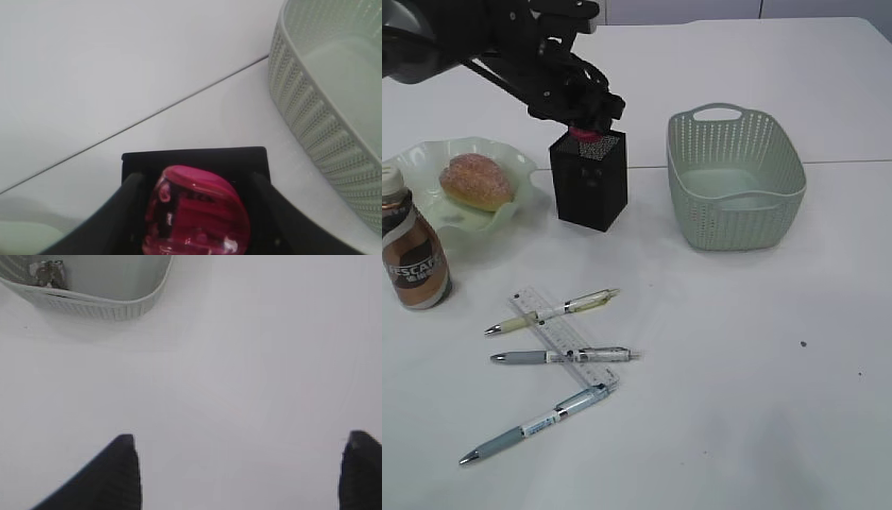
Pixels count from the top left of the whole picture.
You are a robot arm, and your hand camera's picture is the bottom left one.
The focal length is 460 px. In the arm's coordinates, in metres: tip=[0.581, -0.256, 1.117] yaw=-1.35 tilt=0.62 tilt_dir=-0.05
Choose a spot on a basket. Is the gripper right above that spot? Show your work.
Basket: pixel (85, 302)
Where the gripper would land: (168, 433)
Offset right in the image ≈ -0.073 m
Offset up in the image ≈ 0.107 m
Image right, in the arm's axes = (cos(yaw), sin(yaw)) = (cos(-1.35), sin(-1.35)) = (0.219, -0.976)
Image up, in the arm's axes = (-sin(yaw), cos(yaw)) = (0.976, 0.219)
Move = offset right × image right + offset up × image up = -0.073 × (0.219, -0.976) + 0.107 × (0.976, 0.219) = (0.088, 0.095) m
Goal = tip + move = (0.581, -0.256) + (0.088, 0.095) = (0.669, -0.161) m
Length of the move = √(0.088² + 0.095²) = 0.129 m
Lined up (within 0.02 m)? 0.129 ≥ 0.02, so no
